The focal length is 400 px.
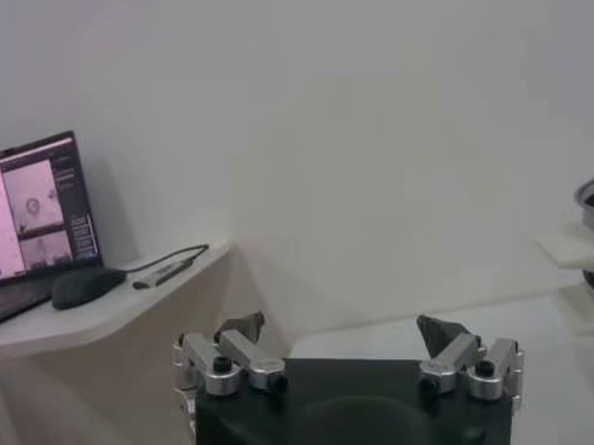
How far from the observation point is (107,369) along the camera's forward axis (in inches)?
34.57

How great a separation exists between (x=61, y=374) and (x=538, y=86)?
1.094 meters

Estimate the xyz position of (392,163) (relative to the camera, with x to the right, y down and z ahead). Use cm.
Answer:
(15.7, -9.5, 64.3)

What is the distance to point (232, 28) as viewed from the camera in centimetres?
68.8

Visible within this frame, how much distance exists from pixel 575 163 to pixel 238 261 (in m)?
0.577

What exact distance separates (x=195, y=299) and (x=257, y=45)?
476mm

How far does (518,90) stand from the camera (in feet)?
1.896

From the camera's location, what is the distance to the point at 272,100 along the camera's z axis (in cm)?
68.5

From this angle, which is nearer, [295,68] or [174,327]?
[295,68]

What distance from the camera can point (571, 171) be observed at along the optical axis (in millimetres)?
571

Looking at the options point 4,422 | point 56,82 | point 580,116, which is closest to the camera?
point 580,116

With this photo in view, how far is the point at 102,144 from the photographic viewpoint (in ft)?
2.608

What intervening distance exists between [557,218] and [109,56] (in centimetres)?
82.2

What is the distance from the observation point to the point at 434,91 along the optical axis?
24.05 inches

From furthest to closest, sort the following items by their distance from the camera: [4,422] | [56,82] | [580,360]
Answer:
1. [4,422]
2. [56,82]
3. [580,360]

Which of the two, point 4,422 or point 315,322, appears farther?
point 4,422

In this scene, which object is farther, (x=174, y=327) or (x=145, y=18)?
(x=174, y=327)

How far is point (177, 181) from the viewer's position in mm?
760

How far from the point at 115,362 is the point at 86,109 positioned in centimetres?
51.8

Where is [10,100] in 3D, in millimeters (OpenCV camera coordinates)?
(-573, -243, 843)

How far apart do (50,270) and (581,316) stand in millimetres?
851

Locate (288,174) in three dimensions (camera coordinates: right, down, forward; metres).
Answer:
(-0.013, -0.082, 0.696)

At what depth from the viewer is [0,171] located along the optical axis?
2.687ft
